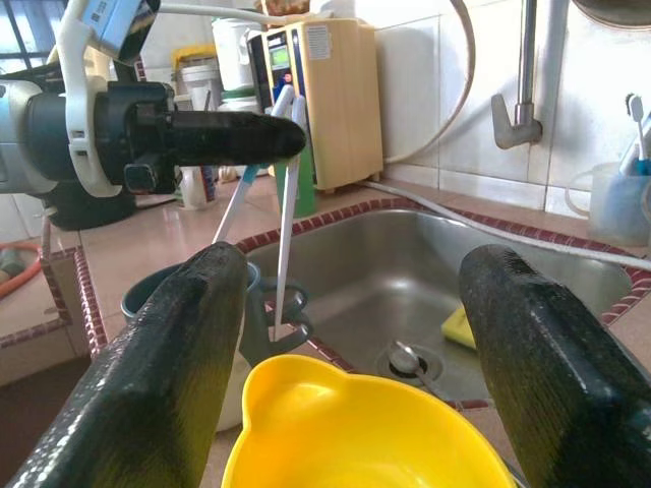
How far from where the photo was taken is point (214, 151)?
0.222 m

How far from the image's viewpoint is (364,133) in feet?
2.439

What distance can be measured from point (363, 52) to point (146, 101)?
0.581 meters

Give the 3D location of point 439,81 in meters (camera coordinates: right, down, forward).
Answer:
(0.186, -0.255, 0.661)

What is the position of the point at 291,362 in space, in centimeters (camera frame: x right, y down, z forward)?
(-1.7, 6.1, 20.1)

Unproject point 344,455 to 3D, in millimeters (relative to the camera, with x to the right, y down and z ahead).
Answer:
(9, 103, 192)

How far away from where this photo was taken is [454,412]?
0.181m

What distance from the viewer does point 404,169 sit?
78.2cm

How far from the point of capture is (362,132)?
74.1 centimetres

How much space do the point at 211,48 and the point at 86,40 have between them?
3.119ft

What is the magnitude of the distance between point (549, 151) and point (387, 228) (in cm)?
26.2

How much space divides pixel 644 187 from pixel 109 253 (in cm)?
68.0

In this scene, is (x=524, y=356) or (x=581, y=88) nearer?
(x=524, y=356)

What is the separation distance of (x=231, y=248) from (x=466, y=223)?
53.3cm

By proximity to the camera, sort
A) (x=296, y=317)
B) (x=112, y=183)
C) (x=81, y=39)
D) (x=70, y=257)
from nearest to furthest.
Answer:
(x=81, y=39) → (x=112, y=183) → (x=296, y=317) → (x=70, y=257)

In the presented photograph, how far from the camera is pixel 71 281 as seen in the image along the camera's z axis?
25.13 inches

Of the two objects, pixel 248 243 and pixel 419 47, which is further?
pixel 419 47

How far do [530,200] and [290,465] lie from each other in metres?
0.537

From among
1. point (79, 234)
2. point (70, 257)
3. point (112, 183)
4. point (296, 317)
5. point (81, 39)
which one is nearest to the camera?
point (81, 39)

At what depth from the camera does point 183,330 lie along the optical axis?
2.51 inches

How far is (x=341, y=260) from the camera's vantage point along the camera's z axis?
0.674 meters

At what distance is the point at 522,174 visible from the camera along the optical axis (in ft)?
1.932

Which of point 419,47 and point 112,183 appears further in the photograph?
point 419,47
